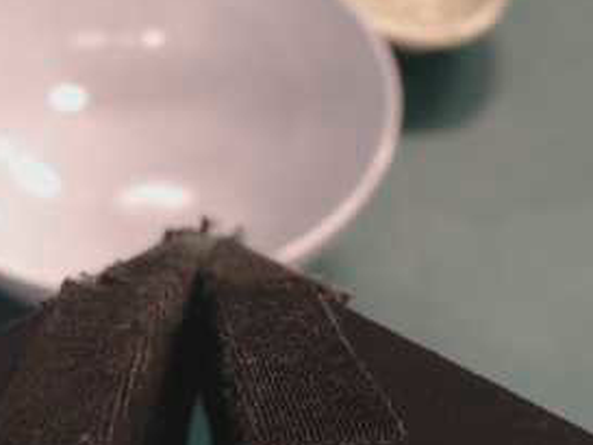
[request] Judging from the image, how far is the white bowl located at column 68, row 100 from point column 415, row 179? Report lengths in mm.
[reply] 108
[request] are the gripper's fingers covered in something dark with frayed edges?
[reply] yes, the fingers have a dark, fabric-like covering that's fraying at the tips.
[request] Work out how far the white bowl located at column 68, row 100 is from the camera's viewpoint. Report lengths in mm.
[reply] 411
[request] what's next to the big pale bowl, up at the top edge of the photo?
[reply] a cream-coloured rounded object, partly cut off by the top edge, is next to the bowl.
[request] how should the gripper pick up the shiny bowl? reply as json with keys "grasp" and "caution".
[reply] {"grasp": "pinch the rim with one finger inside and one outside", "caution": "the surface looks smooth and glossy, so grip firmly but gently and keep it level"}
